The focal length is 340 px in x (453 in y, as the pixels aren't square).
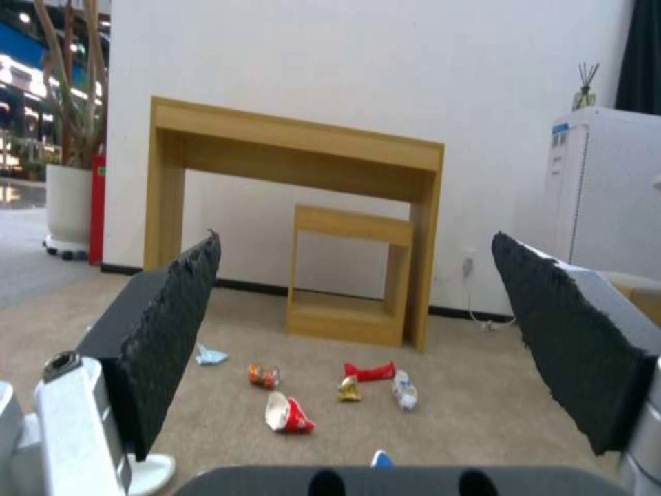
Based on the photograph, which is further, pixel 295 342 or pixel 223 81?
pixel 223 81

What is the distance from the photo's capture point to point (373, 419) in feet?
3.478

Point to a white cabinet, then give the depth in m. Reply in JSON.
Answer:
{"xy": [606, 193], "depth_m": 1.624}

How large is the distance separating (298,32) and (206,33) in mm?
549

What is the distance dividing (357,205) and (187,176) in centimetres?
107.0

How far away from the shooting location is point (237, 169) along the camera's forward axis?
180.3 cm

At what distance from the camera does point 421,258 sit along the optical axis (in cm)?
161.4

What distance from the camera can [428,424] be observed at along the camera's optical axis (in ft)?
3.533

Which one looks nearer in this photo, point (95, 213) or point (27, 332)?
point (27, 332)

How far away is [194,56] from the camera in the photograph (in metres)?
2.002

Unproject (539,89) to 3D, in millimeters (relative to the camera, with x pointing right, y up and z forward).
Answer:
(1357, 788, 2160)

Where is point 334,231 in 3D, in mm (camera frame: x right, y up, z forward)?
(13, 66, 1566)

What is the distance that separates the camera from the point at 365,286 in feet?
7.133

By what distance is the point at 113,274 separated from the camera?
81.04 inches

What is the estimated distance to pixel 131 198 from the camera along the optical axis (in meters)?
2.049

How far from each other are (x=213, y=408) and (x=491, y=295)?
1.920m

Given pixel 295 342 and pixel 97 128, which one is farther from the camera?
pixel 97 128

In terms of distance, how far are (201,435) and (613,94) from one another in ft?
9.268
